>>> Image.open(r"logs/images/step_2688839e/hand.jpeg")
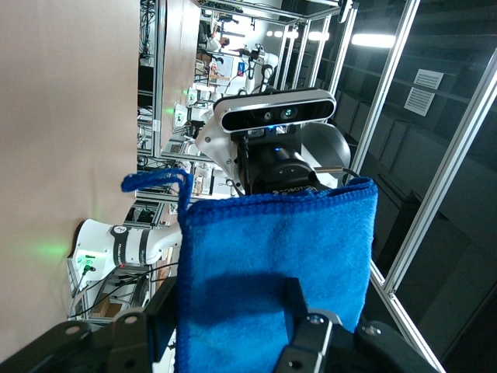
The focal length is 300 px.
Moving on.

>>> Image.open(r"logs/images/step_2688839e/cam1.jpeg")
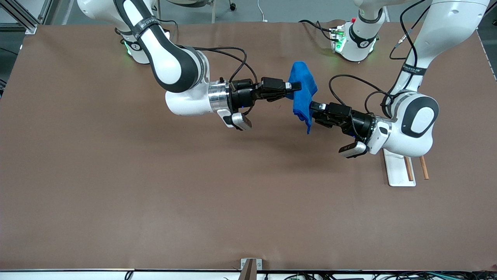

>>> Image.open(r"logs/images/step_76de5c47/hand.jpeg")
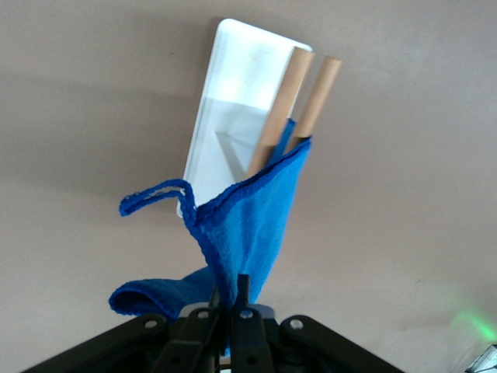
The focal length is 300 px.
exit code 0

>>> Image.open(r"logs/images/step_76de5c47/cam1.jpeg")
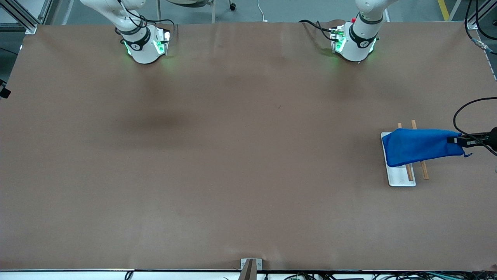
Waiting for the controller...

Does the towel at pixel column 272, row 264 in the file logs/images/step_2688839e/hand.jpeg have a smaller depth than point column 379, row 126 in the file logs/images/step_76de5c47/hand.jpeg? yes
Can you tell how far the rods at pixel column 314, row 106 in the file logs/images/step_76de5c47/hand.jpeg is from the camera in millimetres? 255 mm
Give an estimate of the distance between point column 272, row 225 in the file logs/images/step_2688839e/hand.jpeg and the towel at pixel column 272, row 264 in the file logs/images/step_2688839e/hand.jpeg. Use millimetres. 20 mm
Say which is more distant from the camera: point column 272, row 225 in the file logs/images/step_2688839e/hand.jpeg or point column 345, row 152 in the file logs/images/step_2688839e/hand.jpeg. point column 345, row 152 in the file logs/images/step_2688839e/hand.jpeg
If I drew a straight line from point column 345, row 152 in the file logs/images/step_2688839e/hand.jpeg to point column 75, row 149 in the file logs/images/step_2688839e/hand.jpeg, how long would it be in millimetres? 774 mm
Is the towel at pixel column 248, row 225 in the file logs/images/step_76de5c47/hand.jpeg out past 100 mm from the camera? yes
